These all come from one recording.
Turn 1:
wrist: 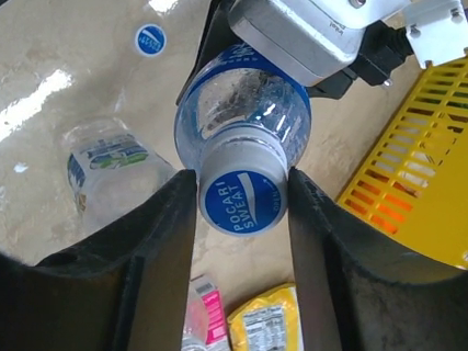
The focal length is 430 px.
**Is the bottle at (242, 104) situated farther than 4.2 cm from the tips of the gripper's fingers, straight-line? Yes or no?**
No

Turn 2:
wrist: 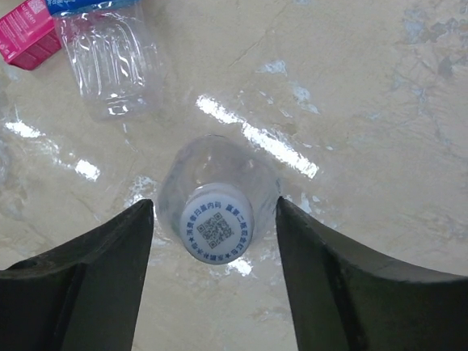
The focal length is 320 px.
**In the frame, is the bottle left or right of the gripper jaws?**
Left

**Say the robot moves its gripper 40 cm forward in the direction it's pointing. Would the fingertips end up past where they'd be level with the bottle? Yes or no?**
Yes

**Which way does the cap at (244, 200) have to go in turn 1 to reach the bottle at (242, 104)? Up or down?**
Up

